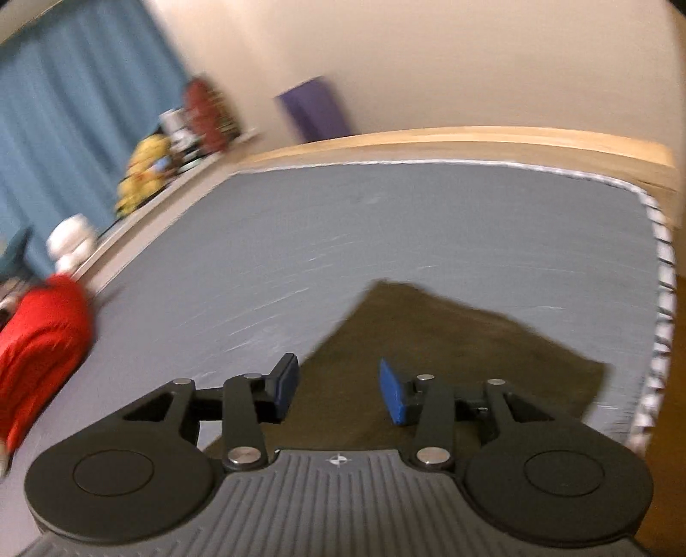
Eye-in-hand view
Query: Which is farther out, the mattress @ (386, 223) or the pants @ (450, 342)?
Result: mattress
Query: Range to the spot at (578, 84) (inches)? No need to be exact. Just the number.
Result: 20
Query: How much distance separates the camera from the spot at (197, 403) (inches)? No need to be exact. Just the number.
Result: 3
Query: Estimate the distance that separates the mattress @ (386, 223) and the pants @ (450, 342). [inches] No need to be exact. Just the number.
Result: 10
Query: Not the pixel distance, the real one: how far is the spot at (181, 525) from the spot at (578, 84) (inches)? No need to be exact. Just the number.
Result: 37
